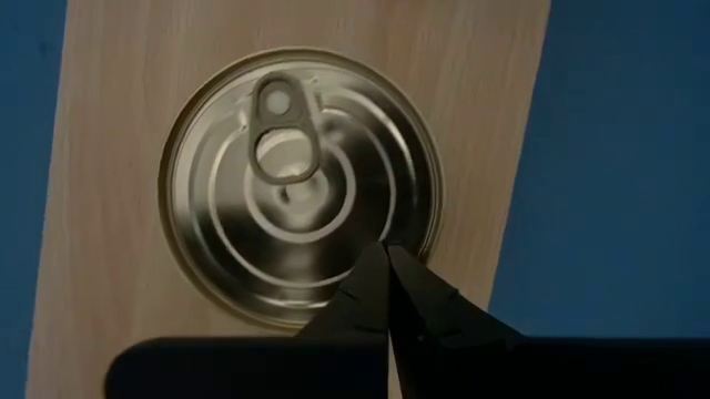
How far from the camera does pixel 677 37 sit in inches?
7.01

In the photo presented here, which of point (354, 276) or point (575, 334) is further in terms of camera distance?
point (575, 334)

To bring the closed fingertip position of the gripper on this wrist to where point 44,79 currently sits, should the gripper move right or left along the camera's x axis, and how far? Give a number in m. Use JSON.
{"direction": "left", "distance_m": 0.177}

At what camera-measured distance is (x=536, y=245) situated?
190 mm

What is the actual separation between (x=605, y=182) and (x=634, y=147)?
0.074 feet

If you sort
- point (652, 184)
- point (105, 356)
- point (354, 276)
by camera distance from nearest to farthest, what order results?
point (354, 276) < point (105, 356) < point (652, 184)

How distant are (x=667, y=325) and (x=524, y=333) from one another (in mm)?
75

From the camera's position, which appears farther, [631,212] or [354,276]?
[631,212]

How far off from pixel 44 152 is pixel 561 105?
0.275m

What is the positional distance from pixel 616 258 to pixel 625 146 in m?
0.059

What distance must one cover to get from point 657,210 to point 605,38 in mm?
93

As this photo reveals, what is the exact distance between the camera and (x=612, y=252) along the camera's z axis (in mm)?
188

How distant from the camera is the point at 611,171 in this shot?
0.185 m

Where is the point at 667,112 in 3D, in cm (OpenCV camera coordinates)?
(15.8, -4.6, 18.1)

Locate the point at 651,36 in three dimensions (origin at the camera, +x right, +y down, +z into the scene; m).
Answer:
(0.148, -0.084, 0.178)

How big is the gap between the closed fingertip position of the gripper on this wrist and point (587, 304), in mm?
144

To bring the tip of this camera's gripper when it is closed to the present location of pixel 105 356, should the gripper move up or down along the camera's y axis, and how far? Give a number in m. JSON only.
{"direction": "down", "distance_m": 0.050}

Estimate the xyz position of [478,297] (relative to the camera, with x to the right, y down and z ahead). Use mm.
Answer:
(52, 40, 152)

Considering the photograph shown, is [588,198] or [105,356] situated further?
[588,198]

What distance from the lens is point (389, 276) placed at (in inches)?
3.35

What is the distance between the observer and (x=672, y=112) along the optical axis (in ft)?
0.594

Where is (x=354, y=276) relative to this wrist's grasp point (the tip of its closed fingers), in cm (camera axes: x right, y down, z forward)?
(-1.1, -0.2, -2.6)

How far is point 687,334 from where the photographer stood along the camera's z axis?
189 mm

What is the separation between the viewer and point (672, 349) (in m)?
0.035

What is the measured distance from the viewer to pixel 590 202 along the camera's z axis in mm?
186

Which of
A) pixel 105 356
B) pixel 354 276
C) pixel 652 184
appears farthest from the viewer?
pixel 652 184
